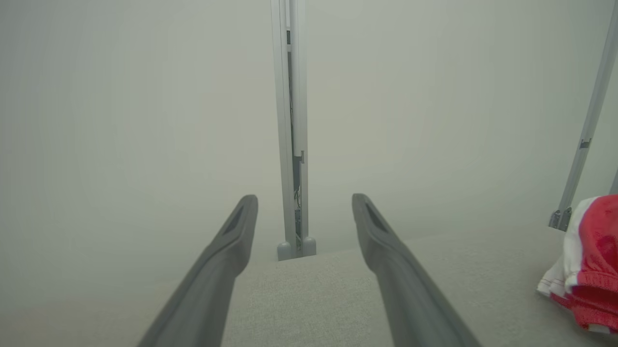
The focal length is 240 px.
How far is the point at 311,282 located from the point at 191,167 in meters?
0.381

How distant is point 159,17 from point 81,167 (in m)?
0.354

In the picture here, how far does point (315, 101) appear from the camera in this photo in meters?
0.586

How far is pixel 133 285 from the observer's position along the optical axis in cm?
58.2

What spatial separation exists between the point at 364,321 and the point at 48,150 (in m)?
0.668

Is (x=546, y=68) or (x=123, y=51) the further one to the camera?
(x=546, y=68)

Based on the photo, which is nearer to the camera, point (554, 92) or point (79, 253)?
point (79, 253)

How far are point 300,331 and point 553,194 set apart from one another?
1070 mm

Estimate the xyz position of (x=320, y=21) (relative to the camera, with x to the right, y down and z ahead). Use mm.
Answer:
(29, -340, 540)

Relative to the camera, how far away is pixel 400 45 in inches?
23.25

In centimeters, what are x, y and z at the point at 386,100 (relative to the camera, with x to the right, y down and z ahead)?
(20.4, -18.1, 62.1)

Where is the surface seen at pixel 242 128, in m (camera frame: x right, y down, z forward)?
(-0.153, -0.093, 0.553)

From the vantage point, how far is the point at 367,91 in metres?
0.605

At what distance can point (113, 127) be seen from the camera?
19.16 inches

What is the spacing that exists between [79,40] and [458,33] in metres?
0.866

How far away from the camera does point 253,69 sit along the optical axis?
527 millimetres

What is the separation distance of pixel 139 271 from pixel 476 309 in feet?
2.274

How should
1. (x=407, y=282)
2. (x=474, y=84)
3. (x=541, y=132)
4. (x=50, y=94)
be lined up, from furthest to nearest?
(x=541, y=132)
(x=474, y=84)
(x=50, y=94)
(x=407, y=282)

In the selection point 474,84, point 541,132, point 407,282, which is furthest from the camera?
point 541,132

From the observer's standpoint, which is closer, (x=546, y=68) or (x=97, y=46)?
(x=97, y=46)

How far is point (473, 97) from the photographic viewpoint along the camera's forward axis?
66.7 centimetres

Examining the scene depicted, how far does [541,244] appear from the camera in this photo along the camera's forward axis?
421 millimetres

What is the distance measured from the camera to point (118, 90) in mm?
472
